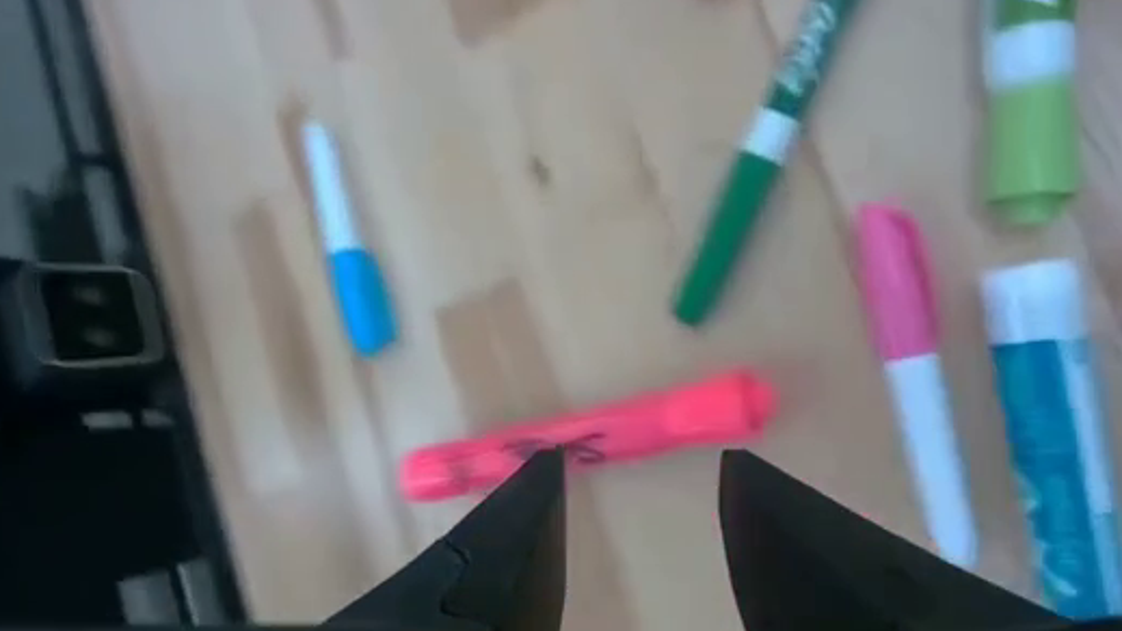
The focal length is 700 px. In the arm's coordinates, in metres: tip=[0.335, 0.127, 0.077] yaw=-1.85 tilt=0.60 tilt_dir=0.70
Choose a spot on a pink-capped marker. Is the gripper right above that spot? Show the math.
Pink-capped marker: pixel (891, 253)
Where the gripper would land: (775, 414)
Error right in the image ≈ 0.027 m
Error up in the image ≈ 0.039 m
Image right, in the arm's axes = (cos(yaw), sin(yaw)) = (cos(-1.85), sin(-1.85)) = (-0.276, -0.961)
Image up, in the arm's axes = (-sin(yaw), cos(yaw)) = (0.961, -0.276)
Move = error right × image right + error up × image up = 0.027 × (-0.276, -0.961) + 0.039 × (0.961, -0.276) = (0.030, -0.037) m
Target = tip + move = (0.335, 0.127) + (0.030, -0.037) = (0.365, 0.090) m
Distance to move = √(0.030² + (-0.037)²) = 0.048 m
Lined up (within 0.02 m)? 0.048 ≥ 0.02, so no
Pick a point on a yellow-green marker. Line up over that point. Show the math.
Yellow-green marker: pixel (1036, 130)
Where the gripper would land: (775, 414)
Error right in the image ≈ 0.055 m
Error up in the image ≈ 0.064 m
Image right, in the arm's axes = (cos(yaw), sin(yaw)) = (cos(-1.85), sin(-1.85)) = (-0.276, -0.961)
Image up, in the arm's axes = (-sin(yaw), cos(yaw)) = (0.961, -0.276)
Move = error right × image right + error up × image up = 0.055 × (-0.276, -0.961) + 0.064 × (0.961, -0.276) = (0.046, -0.071) m
Target = tip + move = (0.335, 0.127) + (0.046, -0.071) = (0.381, 0.056) m
Distance to move = √(0.046² + (-0.071)²) = 0.085 m
Lined up to begin with (within 0.02 m)? 0.085 ≥ 0.02, so no
